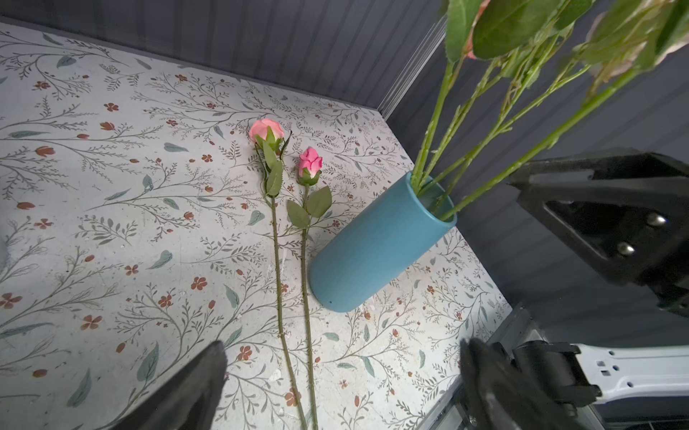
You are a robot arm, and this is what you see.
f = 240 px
Q1. Splitting the photo into two halves along a vertical line through the gripper, is the green flower stem at (305, 232) missing from the left or right part?
A1. right

Q2. Which statement about distance from the camera is true: the blue vase at (395, 230) is nearer or the green flower stem at (305, 232) is nearer?
A2. the blue vase is nearer

